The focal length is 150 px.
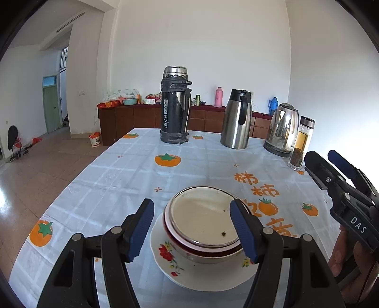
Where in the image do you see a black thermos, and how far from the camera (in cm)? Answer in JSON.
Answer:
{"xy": [175, 106], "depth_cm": 55.2}

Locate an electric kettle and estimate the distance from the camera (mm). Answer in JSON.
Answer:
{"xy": [282, 130], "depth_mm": 574}

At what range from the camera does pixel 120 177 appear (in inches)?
15.04

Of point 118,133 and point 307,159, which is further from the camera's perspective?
point 118,133

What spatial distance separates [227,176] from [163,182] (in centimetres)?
18.5

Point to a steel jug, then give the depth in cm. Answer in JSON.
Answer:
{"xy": [237, 121], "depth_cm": 56.6}

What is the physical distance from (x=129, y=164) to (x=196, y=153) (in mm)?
245

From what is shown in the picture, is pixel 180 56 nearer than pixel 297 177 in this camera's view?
No

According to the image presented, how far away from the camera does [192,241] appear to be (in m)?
0.14

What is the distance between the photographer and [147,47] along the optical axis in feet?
6.55

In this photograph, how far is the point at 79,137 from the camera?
2.91m

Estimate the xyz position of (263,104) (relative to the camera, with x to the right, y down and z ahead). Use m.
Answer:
(1.366, -1.097, 2.326)

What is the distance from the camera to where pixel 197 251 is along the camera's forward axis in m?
0.14

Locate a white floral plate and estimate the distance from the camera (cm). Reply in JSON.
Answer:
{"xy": [201, 275], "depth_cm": 15.2}

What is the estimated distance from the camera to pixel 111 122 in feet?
7.51

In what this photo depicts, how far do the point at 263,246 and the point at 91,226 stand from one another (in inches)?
11.81

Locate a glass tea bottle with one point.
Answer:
(300,145)

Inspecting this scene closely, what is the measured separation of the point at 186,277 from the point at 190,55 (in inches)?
109.91

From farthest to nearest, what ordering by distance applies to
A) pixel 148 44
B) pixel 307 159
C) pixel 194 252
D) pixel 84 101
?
1. pixel 84 101
2. pixel 148 44
3. pixel 194 252
4. pixel 307 159

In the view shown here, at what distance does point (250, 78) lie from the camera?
2137mm

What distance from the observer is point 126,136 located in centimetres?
67.2

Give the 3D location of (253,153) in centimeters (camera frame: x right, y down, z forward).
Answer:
(26.7, -4.0, 58.9)
